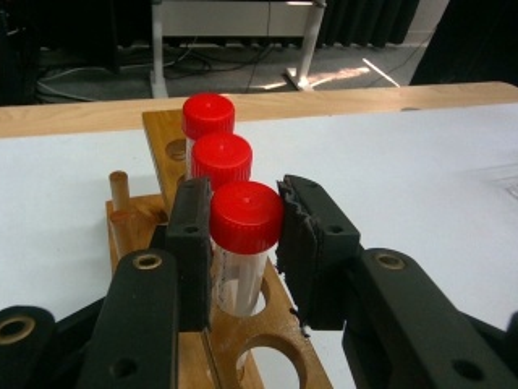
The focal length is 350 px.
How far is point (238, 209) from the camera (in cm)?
8.8
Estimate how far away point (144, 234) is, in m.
0.238
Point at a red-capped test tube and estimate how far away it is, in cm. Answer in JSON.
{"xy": [222, 149], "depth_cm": 10.4}
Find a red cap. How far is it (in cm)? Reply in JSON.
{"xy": [245, 222], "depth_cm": 8.6}
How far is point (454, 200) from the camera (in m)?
0.316
